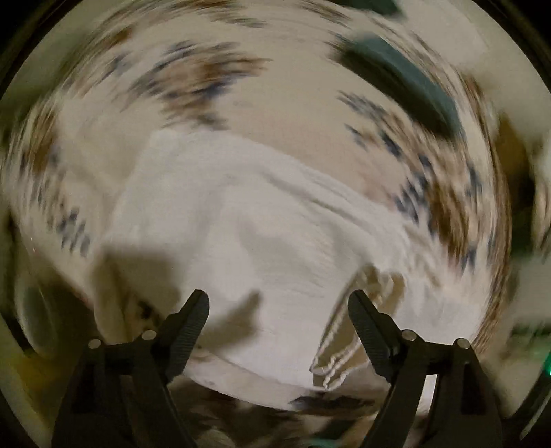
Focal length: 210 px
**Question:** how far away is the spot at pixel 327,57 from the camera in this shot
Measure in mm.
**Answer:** The spot at pixel 327,57 sits about 306 millimeters away.

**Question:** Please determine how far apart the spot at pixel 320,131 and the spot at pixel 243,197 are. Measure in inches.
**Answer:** Roughly 5.6 inches.

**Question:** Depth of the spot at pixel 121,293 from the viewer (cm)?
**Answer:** Somewhere near 18.0 centimeters.

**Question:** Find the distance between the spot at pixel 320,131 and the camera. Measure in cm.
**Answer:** About 25.5 centimeters from the camera.

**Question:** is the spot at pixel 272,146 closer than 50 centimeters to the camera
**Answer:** yes

